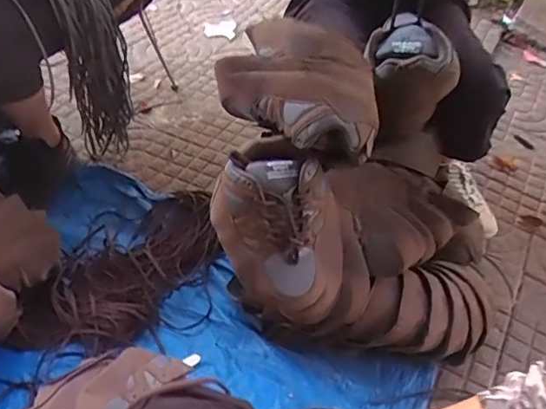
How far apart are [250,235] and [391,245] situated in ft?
0.75

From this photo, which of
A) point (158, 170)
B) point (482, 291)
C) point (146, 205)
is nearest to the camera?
point (482, 291)

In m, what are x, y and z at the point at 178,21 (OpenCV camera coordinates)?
(-0.330, -0.641, 1.841)

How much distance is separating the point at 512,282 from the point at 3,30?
3.475 feet

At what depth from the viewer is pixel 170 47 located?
1.74 metres

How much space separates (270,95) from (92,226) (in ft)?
1.97

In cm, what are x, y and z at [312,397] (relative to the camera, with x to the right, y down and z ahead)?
(6.2, 30.5, 81.8)

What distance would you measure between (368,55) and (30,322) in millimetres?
694

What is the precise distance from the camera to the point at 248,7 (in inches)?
75.88

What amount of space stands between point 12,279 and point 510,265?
0.93 meters

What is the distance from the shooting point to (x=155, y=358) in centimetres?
73.8

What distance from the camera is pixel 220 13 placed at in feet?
6.37

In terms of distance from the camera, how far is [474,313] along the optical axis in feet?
2.85

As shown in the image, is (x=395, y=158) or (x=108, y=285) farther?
(x=108, y=285)

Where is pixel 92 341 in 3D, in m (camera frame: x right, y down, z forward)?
(-0.302, 0.230, 0.870)

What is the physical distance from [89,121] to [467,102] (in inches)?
32.69

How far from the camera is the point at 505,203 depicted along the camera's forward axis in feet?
3.89

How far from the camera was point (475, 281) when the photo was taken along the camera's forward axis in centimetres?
92.5

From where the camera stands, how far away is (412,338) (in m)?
0.79

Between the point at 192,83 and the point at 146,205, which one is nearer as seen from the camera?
the point at 146,205

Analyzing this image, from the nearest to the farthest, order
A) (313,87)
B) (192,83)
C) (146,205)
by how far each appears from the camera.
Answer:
1. (313,87)
2. (146,205)
3. (192,83)

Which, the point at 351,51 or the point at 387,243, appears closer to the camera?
the point at 351,51

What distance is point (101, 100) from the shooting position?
1142 millimetres
